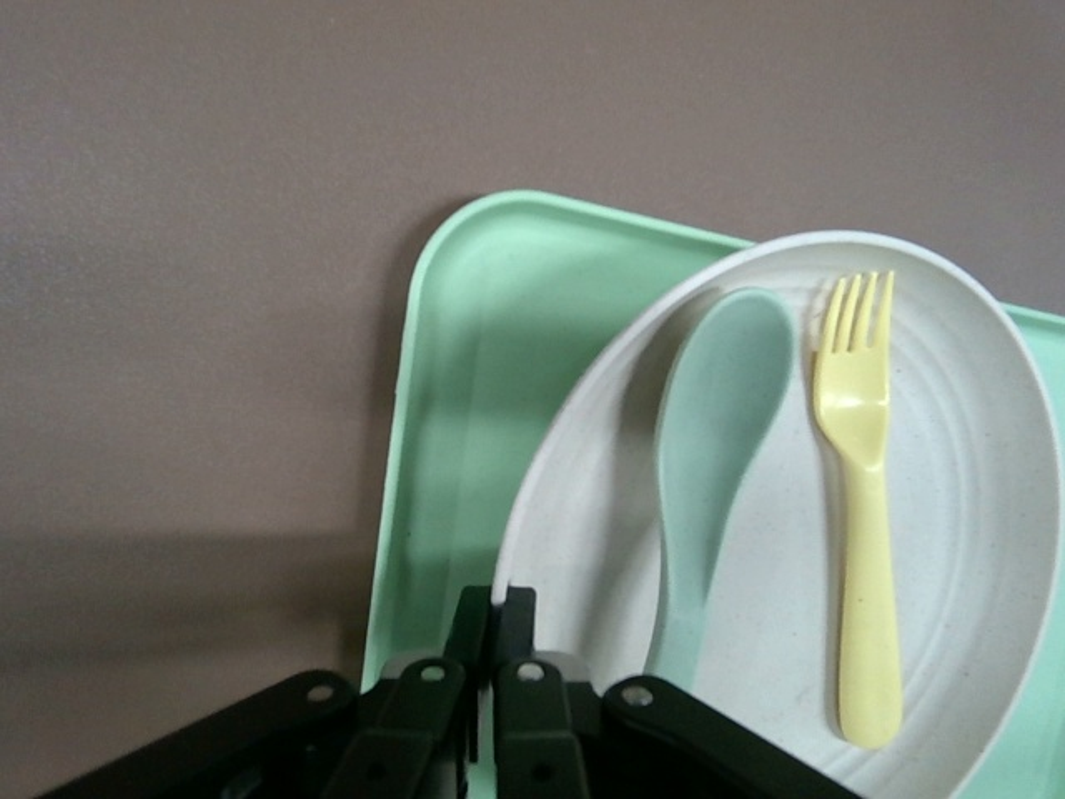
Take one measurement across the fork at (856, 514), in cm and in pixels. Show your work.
True span ≈ 13.9 cm
Edges: (852, 275), (861, 748)
Span in pixels = √((861 − 852)² + (748 − 275)²) = 473 px
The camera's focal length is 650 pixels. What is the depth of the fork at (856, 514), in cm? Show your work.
Distance = focal length × true span / span in pixels = 650 × 13.9 / 473 = 19.1 cm
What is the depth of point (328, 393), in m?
0.177
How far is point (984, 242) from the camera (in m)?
0.255
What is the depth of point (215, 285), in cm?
16.3
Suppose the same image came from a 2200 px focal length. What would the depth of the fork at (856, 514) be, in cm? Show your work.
Distance = focal length × true span / span in pixels = 2200 × 13.9 / 473 = 64.7 cm
